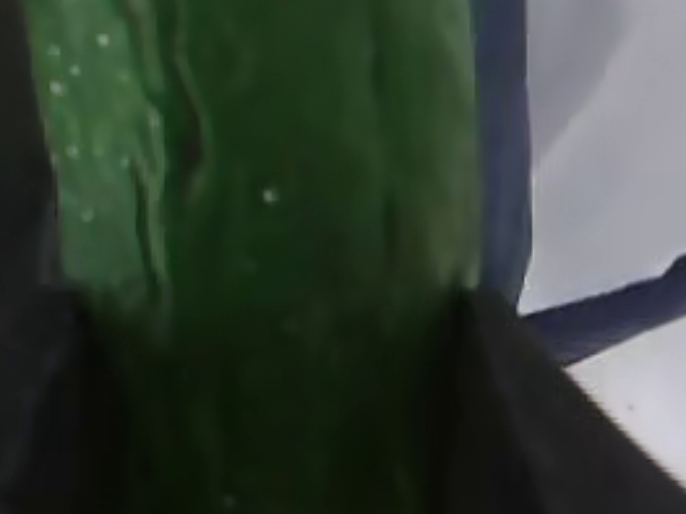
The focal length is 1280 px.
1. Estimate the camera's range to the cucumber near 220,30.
99 mm.
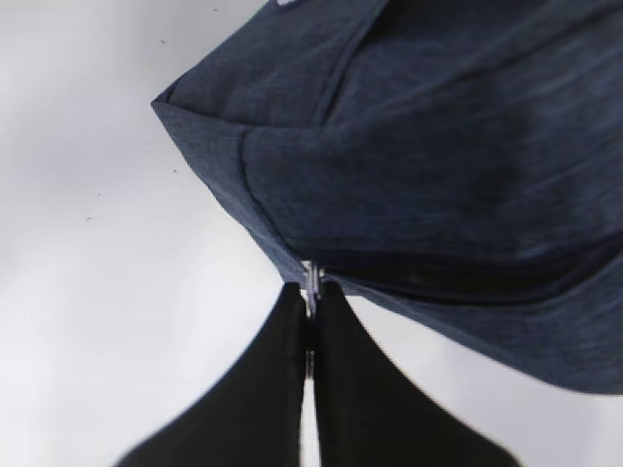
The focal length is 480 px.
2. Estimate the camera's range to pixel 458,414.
336 mm.
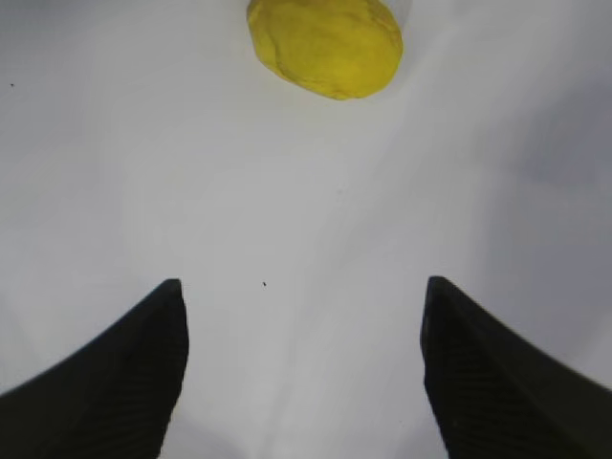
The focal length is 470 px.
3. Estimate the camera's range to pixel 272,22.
190 mm.
